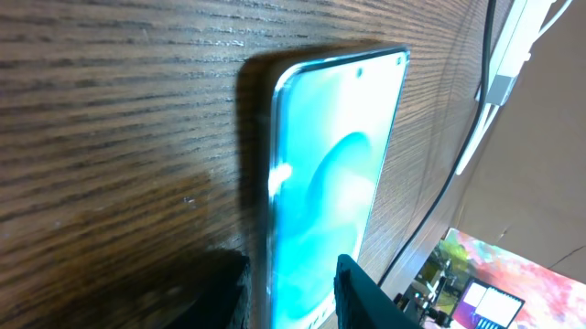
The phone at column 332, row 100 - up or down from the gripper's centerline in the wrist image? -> up
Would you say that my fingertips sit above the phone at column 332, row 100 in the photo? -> no
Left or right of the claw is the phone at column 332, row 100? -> right
